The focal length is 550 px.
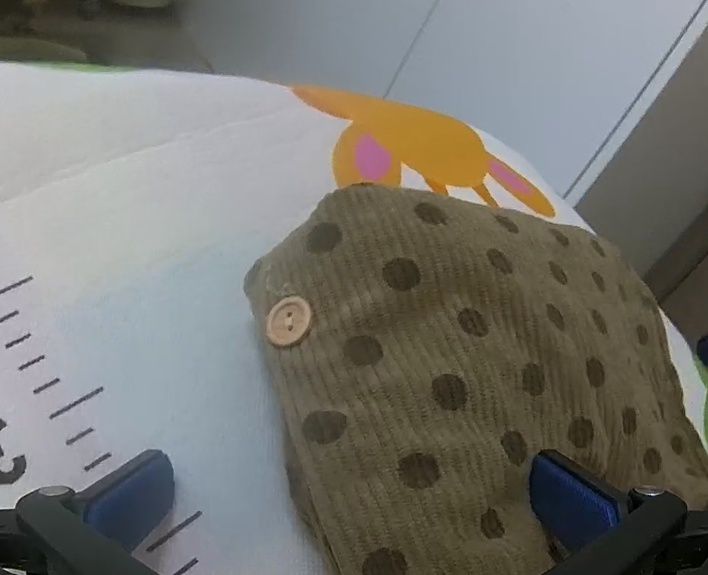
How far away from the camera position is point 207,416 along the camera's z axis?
0.540 feet

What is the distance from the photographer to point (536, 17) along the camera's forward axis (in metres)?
0.678

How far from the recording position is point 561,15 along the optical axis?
64.7cm

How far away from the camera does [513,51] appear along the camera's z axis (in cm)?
72.2

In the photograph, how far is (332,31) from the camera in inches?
40.87

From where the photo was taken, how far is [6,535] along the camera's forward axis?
0.248 ft

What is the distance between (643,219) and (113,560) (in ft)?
3.148

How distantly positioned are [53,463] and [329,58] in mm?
1054

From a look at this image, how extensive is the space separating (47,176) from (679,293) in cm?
124.3

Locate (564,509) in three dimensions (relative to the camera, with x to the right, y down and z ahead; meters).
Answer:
(0.046, 0.048, 0.110)

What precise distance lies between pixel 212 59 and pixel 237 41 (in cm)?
15.1

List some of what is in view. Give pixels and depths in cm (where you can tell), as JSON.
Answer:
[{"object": "orange cartoon animal", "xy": [422, 147], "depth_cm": 29.8}, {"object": "folded olive-brown corduroy garment", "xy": [467, 369]}, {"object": "wooden button", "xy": [289, 321]}, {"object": "white printed mat", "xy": [52, 221], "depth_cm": 18.3}]

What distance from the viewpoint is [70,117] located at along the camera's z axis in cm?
20.4

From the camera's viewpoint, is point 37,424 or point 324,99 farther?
point 324,99

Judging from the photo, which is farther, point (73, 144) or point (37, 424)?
point (73, 144)

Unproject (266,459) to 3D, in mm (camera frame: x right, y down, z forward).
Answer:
(-26, 51, 160)

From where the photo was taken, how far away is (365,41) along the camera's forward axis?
0.966 metres

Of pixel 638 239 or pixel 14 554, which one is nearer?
pixel 14 554
